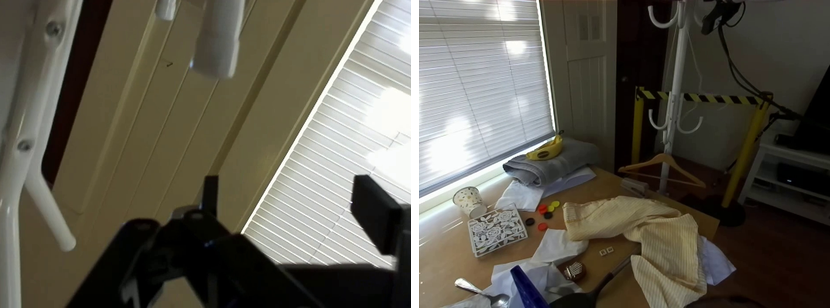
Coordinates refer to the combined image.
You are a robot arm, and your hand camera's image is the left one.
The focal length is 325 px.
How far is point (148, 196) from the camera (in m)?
0.931
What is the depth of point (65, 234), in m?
0.359
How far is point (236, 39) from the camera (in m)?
0.134
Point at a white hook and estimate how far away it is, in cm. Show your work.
Pixel: (216, 46)
Edges: (201, 26), (239, 35)
Size in the image = sqrt((239 - 201)**2 + (35 - 26)**2) = 39 px
Actual size ~ 1.6 cm
Distance = focal length * actual size / size in the image = 325 * 1.6 / 39 = 13.3 cm
